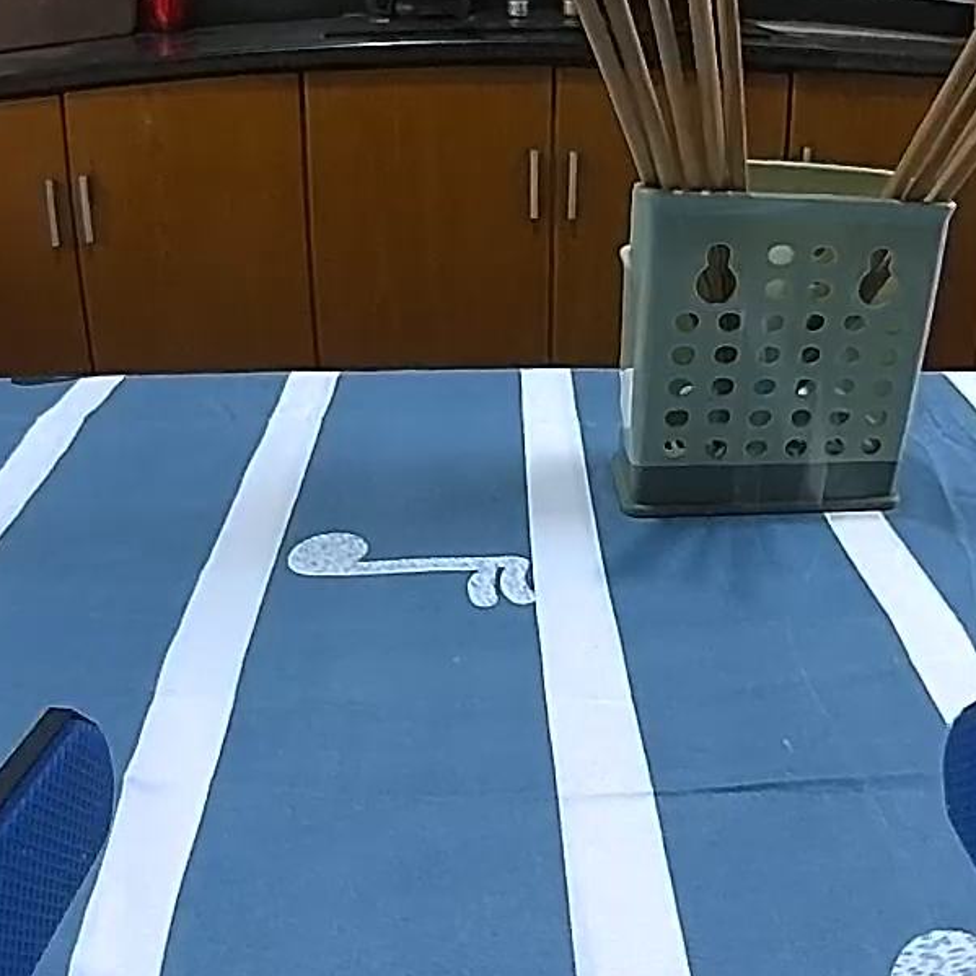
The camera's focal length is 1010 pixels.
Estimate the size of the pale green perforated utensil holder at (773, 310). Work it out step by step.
True size ≈ 15.5 cm
Opposite edges: (773, 511), (792, 162)
Size in pixels = √((792 - 773)² + (511 - 162)²) = 350 px
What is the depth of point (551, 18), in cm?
156.1
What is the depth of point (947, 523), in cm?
42.5
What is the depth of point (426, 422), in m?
0.517
